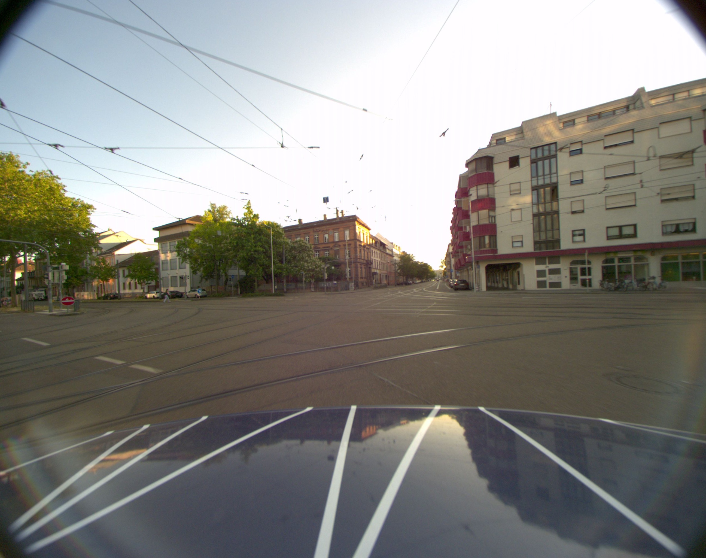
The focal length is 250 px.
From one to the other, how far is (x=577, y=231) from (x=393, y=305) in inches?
828

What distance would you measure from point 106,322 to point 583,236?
122ft

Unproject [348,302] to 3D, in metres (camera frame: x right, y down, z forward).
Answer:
(-0.46, 1.64, 19.62)

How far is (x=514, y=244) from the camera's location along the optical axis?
86.2 feet

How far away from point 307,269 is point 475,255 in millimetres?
24742

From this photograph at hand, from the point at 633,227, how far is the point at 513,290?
35.6 ft

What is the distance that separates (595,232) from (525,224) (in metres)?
5.54

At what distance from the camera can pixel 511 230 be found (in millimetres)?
25909

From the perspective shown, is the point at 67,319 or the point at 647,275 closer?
the point at 67,319

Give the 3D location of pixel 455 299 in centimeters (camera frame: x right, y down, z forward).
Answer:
(737, 129, 1805)

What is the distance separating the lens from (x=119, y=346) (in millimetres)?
7574

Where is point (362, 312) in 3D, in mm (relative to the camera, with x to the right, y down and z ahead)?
(455, 1642, 13083)

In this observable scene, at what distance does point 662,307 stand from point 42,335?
25.6m

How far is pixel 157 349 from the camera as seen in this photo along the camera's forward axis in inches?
272

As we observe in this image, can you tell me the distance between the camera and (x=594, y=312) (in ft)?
32.4

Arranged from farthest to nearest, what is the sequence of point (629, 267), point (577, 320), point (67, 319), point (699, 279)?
point (629, 267) → point (699, 279) → point (67, 319) → point (577, 320)

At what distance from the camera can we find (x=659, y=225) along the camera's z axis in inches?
831

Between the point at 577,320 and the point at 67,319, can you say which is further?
the point at 67,319

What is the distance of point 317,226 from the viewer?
5876 cm

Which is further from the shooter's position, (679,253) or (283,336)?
(679,253)

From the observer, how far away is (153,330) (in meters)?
10.2

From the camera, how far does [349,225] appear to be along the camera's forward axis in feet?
182

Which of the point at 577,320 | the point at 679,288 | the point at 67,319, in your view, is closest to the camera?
the point at 577,320
